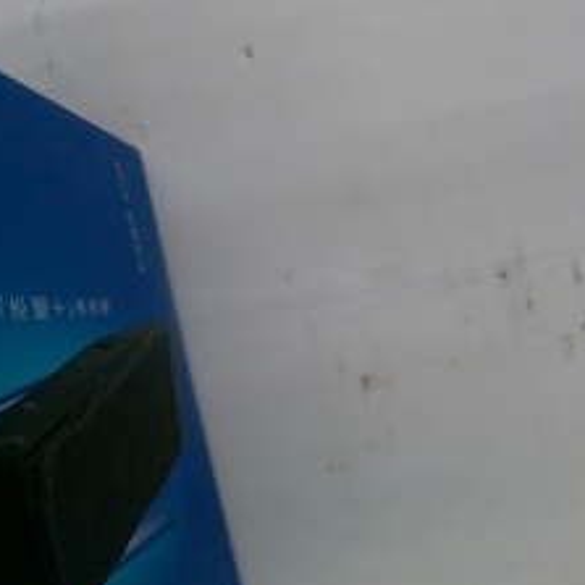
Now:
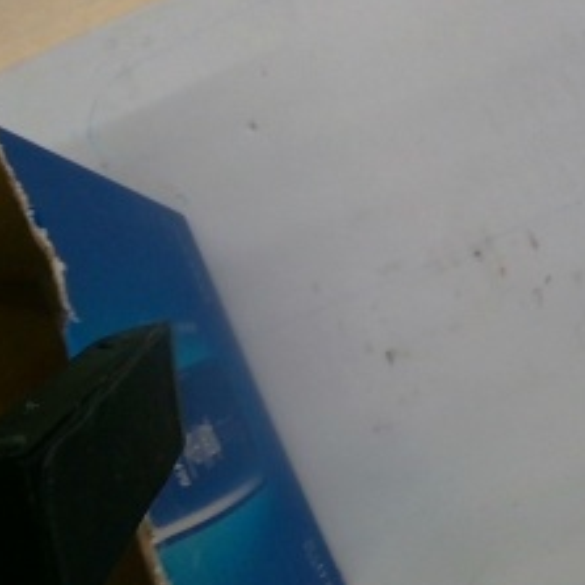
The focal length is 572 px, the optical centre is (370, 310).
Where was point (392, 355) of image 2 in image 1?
[369, 381]
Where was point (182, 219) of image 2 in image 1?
[136, 156]
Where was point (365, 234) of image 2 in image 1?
[365, 222]
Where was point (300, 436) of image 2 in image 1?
[235, 458]
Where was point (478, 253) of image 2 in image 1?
[504, 274]
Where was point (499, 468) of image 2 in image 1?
[475, 546]
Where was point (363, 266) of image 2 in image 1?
[354, 261]
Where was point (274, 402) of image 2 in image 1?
[210, 410]
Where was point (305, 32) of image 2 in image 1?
out of view
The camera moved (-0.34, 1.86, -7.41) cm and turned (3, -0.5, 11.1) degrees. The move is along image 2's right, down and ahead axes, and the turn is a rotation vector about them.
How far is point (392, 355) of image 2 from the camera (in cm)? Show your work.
Same point in image 1: (369, 381)
Lens distortion: small
Without the rotation = (369, 381) rotated by (-3, 0.5, -11.1) degrees = (391, 410)
Shift in y = 410 − 355 = 55 px
Pixels from centre = 410 − 310 = 100 px
Depth = (focal length × move down − pixels from centre × move ahead) ÷ shift = (572 × 1.86 − 100 × (-7.41)) ÷ 55 = (1063.92 − (-741)) ÷ 55 = 1804.92 ÷ 55 = 32.8 cm
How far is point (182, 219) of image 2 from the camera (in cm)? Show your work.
Same point in image 1: (136, 156)
Lens distortion: small
Without the rotation = (136, 156) rotated by (-3, 0.5, -11.1) degrees = (122, 235)
Shift in x = 122 − 182 = -60 px
Pixels from centre = 122 − 370 = -248 px
Depth = (focal length × move right − pixels from centre × move ahead) ÷ shift = (572 × (-0.34) − (-248) × (-7.41)) ÷ (-60) = (-194.48 − 1837.68) ÷ (-60) = -2032.16 ÷ (-60) = 33.9 cm
